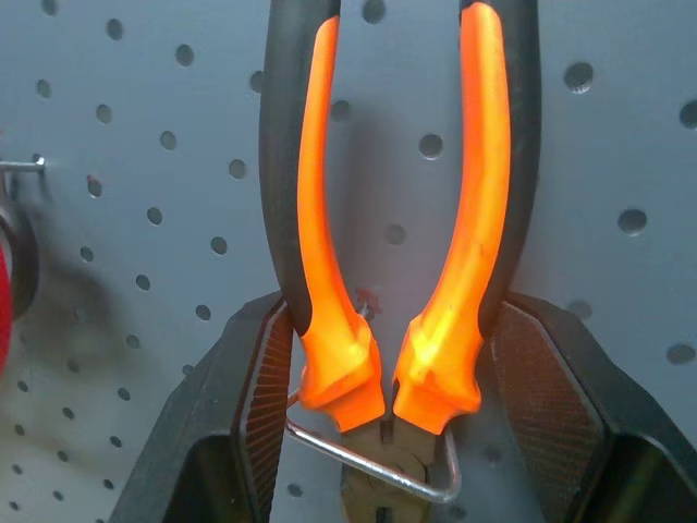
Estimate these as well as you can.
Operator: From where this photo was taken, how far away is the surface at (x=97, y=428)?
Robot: 16.3 centimetres
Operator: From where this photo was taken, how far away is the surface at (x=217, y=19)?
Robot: 10.5 centimetres
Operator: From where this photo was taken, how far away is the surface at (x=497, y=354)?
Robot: 9.5 centimetres
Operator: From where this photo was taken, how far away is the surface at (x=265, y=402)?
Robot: 7.1 centimetres
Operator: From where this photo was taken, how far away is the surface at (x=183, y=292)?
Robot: 13.1 centimetres
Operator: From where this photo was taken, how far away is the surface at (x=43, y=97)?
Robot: 12.7 centimetres
